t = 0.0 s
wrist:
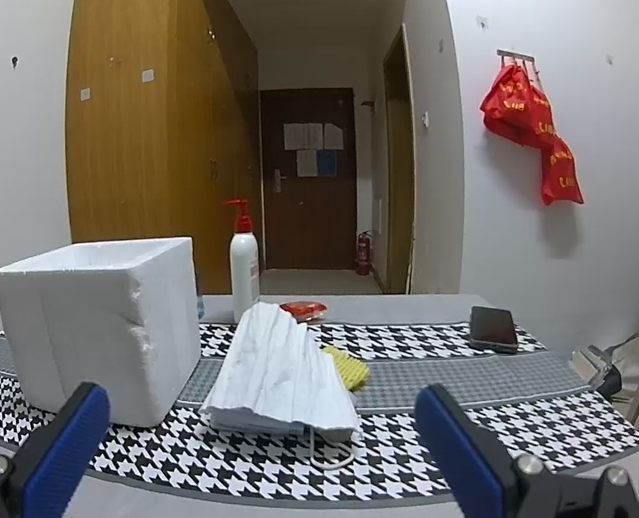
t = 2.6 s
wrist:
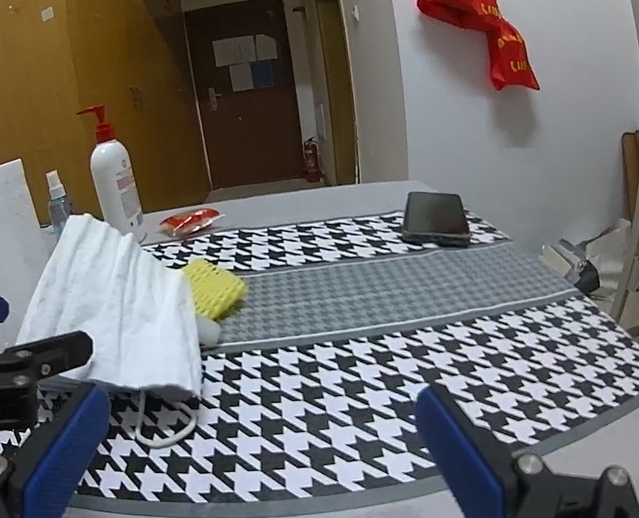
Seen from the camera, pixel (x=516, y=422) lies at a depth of 0.169 m.
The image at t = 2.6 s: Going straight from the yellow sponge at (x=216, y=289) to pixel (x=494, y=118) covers 1.453 m.
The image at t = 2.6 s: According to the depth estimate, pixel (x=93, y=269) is 0.203 m from the camera.
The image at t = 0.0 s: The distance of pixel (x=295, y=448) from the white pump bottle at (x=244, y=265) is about 0.324 m.
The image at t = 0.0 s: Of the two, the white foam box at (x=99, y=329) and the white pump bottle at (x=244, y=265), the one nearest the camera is the white foam box.
